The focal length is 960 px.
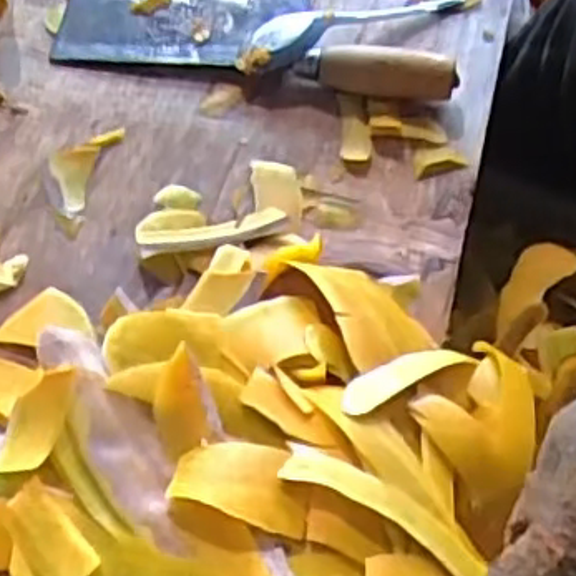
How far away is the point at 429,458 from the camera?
0.47m

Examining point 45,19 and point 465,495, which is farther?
point 45,19

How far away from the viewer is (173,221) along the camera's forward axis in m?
0.54

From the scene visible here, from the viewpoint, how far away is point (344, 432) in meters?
0.46

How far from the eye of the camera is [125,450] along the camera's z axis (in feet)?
1.50

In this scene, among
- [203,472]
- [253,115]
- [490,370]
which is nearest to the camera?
[203,472]

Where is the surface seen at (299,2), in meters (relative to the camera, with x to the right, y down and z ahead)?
(0.008, -0.192, 0.635)

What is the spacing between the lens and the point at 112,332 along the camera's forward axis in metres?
0.49

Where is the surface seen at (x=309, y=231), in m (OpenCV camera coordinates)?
(0.012, -0.032, 0.546)

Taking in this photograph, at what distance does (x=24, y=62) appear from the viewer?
630 mm

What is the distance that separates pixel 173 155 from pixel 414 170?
0.479 feet

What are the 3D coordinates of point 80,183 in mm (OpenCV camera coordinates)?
(-125, -63, 566)

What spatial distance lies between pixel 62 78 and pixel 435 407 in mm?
322

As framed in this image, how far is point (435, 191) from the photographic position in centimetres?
57.1

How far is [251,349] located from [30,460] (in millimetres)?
120

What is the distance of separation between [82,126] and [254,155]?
0.371 feet

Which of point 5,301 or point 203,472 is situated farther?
point 5,301

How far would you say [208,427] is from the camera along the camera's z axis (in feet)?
1.51

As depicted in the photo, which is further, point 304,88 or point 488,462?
point 304,88

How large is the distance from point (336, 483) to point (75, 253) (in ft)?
0.66

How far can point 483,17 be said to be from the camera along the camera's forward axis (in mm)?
650

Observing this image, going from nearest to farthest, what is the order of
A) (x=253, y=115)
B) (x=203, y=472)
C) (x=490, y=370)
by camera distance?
(x=203, y=472)
(x=490, y=370)
(x=253, y=115)

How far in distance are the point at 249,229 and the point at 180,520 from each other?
172mm
